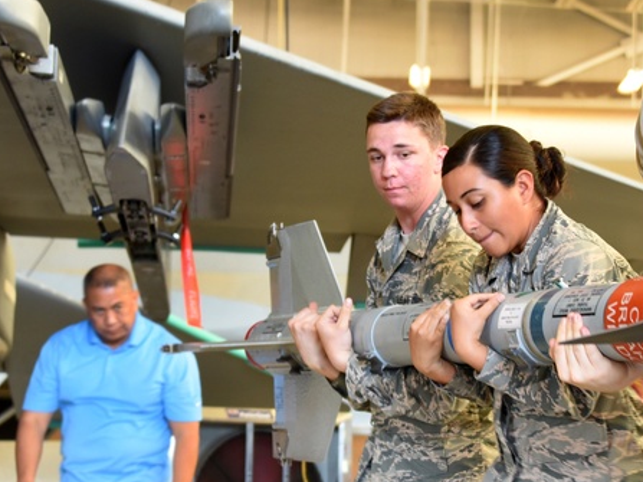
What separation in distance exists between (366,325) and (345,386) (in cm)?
28

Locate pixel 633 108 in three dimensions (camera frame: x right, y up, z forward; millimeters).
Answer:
(4014, 1706, 15355)

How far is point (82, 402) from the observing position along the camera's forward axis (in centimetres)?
470

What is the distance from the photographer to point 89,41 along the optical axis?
4.57 meters

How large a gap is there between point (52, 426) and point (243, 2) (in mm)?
8569

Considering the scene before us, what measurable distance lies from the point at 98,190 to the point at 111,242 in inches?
14.7

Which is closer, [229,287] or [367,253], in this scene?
[367,253]

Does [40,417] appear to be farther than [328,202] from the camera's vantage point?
No

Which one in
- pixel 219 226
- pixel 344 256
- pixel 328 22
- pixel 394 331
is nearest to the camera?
pixel 394 331

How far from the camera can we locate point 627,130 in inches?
562

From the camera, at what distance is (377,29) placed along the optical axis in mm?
17588

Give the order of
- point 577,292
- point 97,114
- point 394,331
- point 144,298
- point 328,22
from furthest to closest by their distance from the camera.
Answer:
point 328,22 → point 144,298 → point 97,114 → point 394,331 → point 577,292

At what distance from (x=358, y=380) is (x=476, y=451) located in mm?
369

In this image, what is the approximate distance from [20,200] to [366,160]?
2.01 m

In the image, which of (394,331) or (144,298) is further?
(144,298)

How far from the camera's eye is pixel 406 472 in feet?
10.3

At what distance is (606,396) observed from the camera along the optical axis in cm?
265

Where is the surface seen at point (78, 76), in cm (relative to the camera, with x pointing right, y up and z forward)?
(-94, 63, 480)

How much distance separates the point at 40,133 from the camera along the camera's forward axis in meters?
4.41

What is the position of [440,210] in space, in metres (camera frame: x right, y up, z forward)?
(0.33, 0.08, 3.37)

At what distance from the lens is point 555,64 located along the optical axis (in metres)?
17.6

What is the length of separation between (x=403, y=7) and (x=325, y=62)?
1472mm

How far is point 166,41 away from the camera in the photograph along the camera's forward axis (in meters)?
4.55
